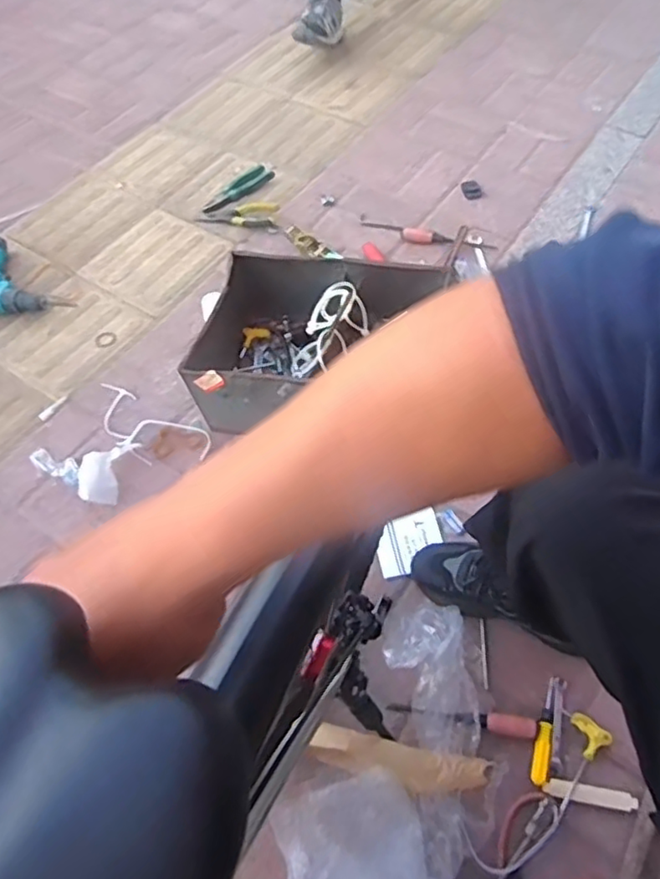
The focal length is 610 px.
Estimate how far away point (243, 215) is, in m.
1.37
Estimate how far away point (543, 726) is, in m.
0.83
